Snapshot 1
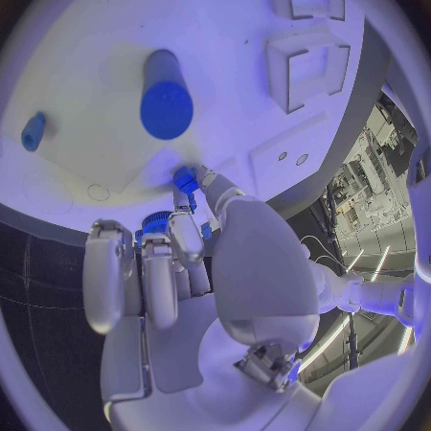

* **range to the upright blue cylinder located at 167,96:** 1.1 in
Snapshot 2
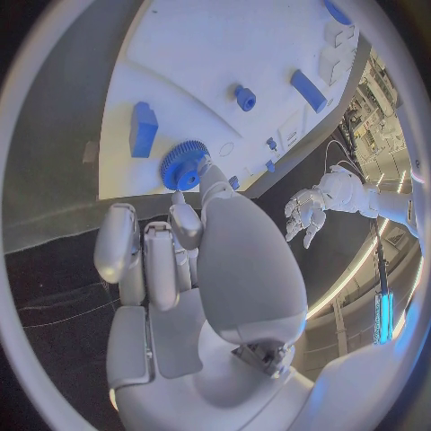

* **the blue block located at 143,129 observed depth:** 2.1 in
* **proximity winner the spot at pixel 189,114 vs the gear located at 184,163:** the spot at pixel 189,114
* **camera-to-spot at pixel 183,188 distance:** 5.4 in
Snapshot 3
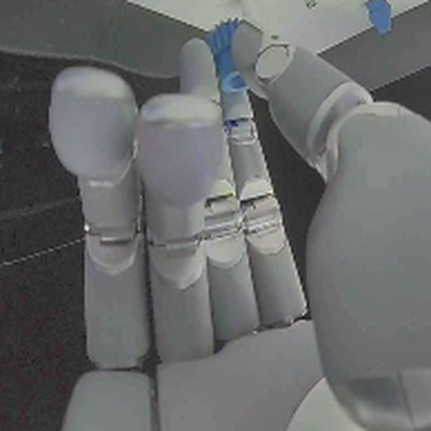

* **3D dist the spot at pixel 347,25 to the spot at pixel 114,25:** 8.4 in
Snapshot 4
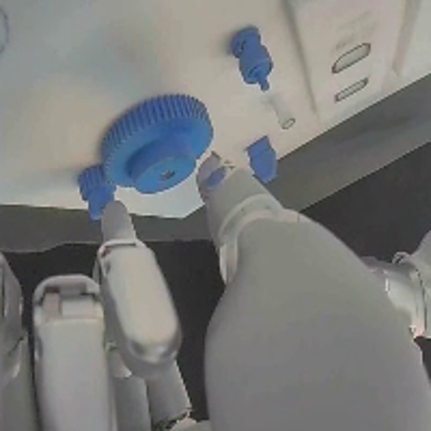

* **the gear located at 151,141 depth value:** 5.4 in
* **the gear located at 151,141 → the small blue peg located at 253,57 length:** 2.2 in
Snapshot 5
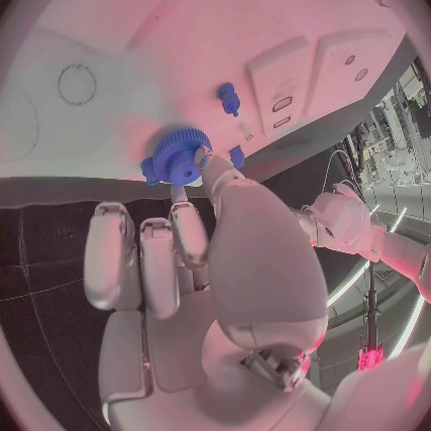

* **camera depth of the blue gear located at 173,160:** 4.8 in
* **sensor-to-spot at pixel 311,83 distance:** 3.6 in
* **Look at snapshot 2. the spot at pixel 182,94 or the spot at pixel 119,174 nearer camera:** the spot at pixel 182,94
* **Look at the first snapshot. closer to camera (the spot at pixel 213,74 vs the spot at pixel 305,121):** the spot at pixel 213,74
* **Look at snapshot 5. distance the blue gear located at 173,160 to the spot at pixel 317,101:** 7.4 in
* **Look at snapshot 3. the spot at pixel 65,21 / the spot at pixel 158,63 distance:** 3.8 in
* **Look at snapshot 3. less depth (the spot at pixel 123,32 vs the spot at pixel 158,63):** the spot at pixel 123,32
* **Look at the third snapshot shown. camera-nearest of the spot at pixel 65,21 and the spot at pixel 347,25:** the spot at pixel 65,21
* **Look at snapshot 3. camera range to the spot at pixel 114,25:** 6.7 in
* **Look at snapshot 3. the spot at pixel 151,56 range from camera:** 8.8 in
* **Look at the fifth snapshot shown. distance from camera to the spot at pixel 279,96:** 4.0 in
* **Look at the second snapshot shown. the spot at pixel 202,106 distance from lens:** 3.4 in
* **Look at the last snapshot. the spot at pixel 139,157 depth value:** 4.9 in
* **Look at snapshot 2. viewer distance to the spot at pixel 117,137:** 2.6 in
